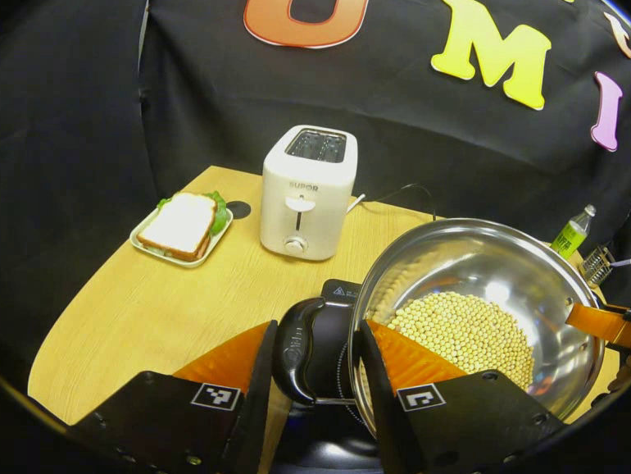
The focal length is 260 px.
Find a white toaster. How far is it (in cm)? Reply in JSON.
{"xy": [306, 193], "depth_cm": 30.0}
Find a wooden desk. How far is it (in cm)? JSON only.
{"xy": [156, 316], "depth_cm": 22.9}
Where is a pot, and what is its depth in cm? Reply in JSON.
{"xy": [479, 307], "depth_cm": 21.0}
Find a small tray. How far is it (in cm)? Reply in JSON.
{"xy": [193, 264], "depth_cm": 29.5}
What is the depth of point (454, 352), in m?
0.170
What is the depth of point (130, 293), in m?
0.240
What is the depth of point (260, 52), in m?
0.450
